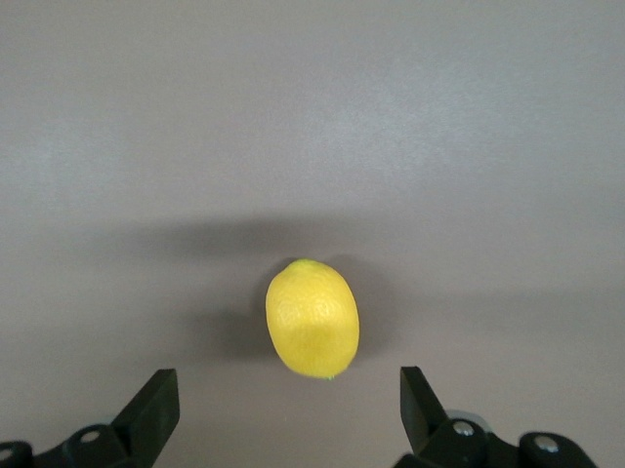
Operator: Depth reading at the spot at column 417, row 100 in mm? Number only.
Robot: 272
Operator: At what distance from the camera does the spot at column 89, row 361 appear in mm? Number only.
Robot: 316
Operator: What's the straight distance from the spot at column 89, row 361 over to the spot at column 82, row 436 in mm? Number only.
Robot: 255
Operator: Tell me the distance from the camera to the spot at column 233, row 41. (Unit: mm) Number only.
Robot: 272
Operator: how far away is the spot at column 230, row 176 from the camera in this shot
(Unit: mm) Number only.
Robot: 287
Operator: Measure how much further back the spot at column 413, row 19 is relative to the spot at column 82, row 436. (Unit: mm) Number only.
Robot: 162
